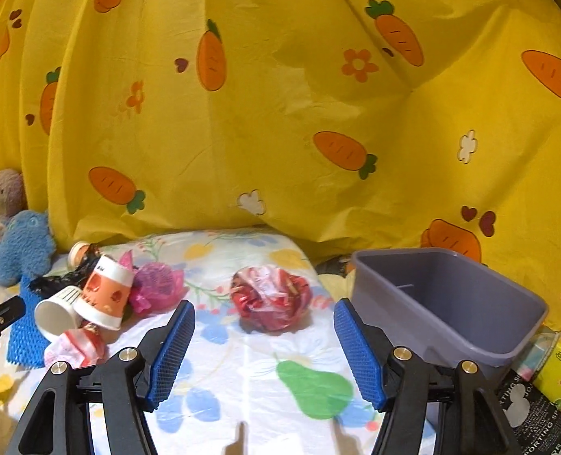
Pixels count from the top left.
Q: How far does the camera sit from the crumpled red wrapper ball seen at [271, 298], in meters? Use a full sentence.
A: The range from the camera to the crumpled red wrapper ball seen at [271, 298] is 0.269 m.
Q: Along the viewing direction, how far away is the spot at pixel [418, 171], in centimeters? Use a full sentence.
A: From the lens, the spot at pixel [418, 171] is about 52.9 cm away.
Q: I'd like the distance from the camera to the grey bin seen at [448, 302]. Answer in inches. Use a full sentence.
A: The camera is separated from the grey bin seen at [448, 302] by 13.8 in.
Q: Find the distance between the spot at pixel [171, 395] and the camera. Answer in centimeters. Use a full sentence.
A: The z-distance from the camera to the spot at pixel [171, 395] is 18.4 cm.
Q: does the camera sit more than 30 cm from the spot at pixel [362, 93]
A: Yes
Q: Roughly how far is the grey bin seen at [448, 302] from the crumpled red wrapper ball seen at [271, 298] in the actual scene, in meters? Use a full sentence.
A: The straight-line distance between the grey bin seen at [448, 302] and the crumpled red wrapper ball seen at [271, 298] is 0.318 m.
